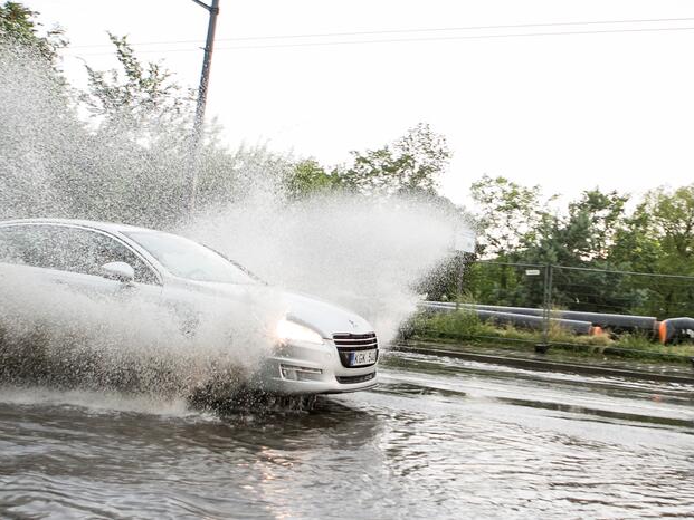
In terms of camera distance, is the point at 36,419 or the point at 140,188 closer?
the point at 36,419

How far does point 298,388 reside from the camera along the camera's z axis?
5.97 meters

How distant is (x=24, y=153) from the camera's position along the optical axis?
51.4 ft

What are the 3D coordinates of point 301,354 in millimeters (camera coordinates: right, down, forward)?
(-375, 771, 5969)

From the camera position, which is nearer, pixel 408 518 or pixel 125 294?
pixel 408 518

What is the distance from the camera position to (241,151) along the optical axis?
22933 millimetres

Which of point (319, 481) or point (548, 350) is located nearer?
point (319, 481)

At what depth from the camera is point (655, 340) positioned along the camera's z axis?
17749mm

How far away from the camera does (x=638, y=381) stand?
1344cm

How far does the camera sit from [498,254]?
72302 millimetres

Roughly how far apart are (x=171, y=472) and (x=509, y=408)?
4.71m

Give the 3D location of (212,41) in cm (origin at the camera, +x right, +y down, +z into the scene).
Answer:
(-298, -486, 1616)

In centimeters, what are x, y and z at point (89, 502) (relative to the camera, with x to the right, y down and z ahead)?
(-122, 116, 342)

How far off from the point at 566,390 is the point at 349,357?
5.37 metres

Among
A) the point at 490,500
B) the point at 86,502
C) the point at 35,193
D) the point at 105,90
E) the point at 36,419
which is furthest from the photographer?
the point at 105,90

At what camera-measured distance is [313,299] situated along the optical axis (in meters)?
6.86

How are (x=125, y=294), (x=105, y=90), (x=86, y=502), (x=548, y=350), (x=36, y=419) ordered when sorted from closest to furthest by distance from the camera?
(x=86, y=502), (x=36, y=419), (x=125, y=294), (x=548, y=350), (x=105, y=90)

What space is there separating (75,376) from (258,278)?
2.13 metres

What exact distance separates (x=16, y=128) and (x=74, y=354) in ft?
36.1

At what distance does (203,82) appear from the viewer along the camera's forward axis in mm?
15914

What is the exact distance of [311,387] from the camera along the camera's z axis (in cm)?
601

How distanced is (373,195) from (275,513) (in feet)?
176

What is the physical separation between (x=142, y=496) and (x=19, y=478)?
654 millimetres
